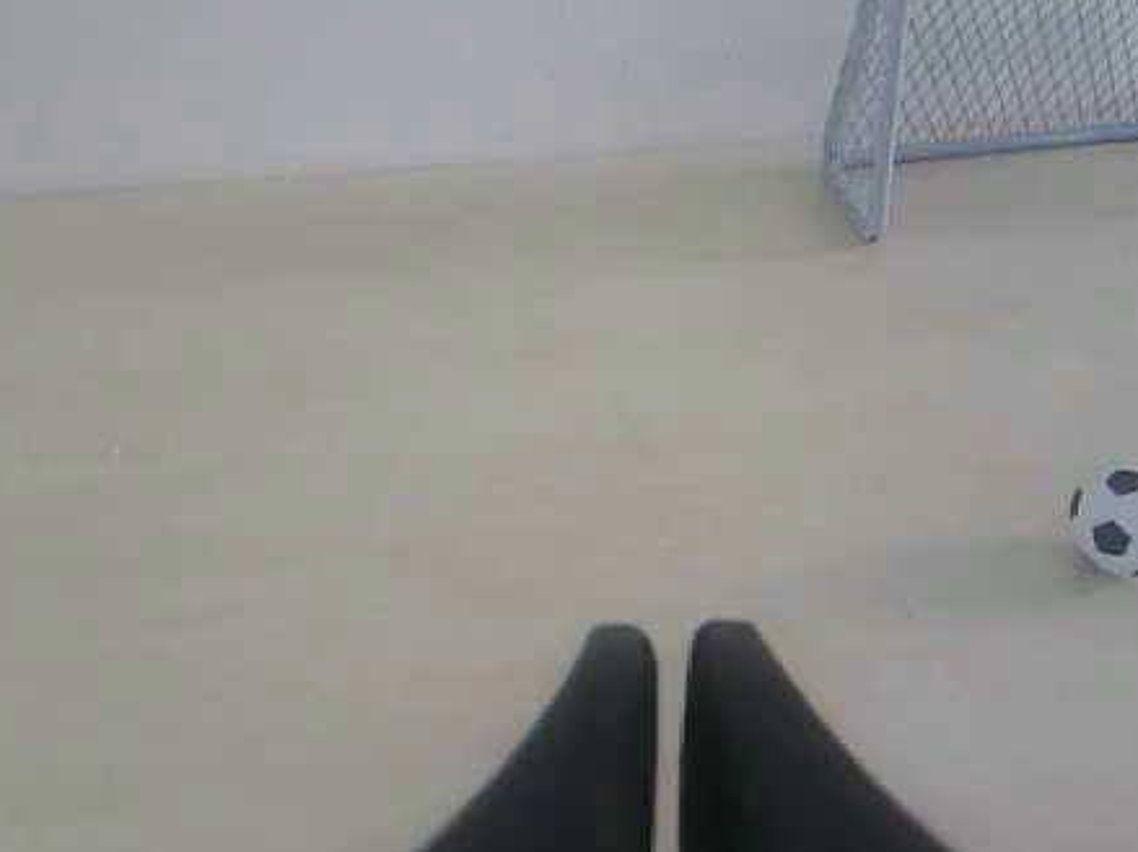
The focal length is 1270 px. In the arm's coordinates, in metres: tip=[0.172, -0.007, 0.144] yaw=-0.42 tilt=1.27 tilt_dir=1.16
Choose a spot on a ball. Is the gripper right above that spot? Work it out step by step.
Ball: pixel (1134, 519)
Spot straight below the gripper: below the picture
Error right in the picture ≈ 0.129 m
Error up in the picture ≈ 0.207 m
Picture right, in the arm's axes = (cos(yaw), sin(yaw)) = (cos(-0.42), sin(-0.42)) = (0.913, -0.408)
Picture up, in the arm's axes = (-sin(yaw), cos(yaw)) = (0.408, 0.913)
Move = error right × picture right + error up × picture up = 0.129 × (0.913, -0.408) + 0.207 × (0.408, 0.913) = (0.202, 0.136) m
Target = tip + move = (0.172, -0.007) + (0.202, 0.136) = (0.374, 0.129) m
Distance to move = √(0.202² + 0.136²) = 0.244 m
Lined up (within 0.02 m)? 0.244 ≥ 0.02, so no
